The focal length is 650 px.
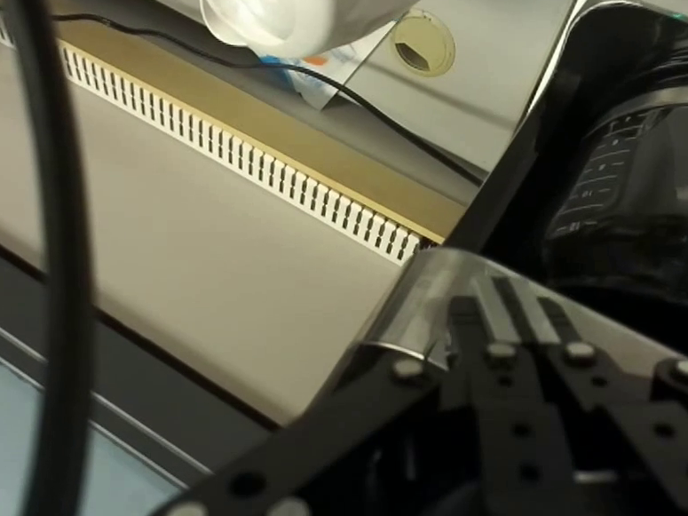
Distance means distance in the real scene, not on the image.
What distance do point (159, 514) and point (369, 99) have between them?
0.651m

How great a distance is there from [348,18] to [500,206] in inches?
6.04

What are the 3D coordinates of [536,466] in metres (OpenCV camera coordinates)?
(0.027, 0.029, 0.089)

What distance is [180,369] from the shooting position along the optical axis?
1.894 ft

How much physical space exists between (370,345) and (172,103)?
53.5cm

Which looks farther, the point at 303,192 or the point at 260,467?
the point at 303,192

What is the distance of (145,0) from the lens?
769mm

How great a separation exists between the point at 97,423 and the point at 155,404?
49mm

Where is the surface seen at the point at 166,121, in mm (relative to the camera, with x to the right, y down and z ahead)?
(-188, -146, 705)

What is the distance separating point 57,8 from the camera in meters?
0.751

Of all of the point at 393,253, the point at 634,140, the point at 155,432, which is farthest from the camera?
the point at 393,253

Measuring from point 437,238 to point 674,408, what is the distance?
49.1 cm

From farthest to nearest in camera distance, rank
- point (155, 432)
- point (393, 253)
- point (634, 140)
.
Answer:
point (393, 253) → point (155, 432) → point (634, 140)

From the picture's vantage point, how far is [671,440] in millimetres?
93

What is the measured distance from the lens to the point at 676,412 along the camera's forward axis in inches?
3.94

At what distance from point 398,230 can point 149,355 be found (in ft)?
0.812

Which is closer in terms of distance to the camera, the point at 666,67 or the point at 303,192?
the point at 666,67

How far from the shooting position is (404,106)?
68.5cm

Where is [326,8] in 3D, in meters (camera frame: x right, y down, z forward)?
(-0.010, -0.139, 0.364)

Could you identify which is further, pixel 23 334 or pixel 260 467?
pixel 23 334

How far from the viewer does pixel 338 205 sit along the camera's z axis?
2.075ft

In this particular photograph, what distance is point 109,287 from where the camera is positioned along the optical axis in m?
0.620

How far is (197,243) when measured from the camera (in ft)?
2.125
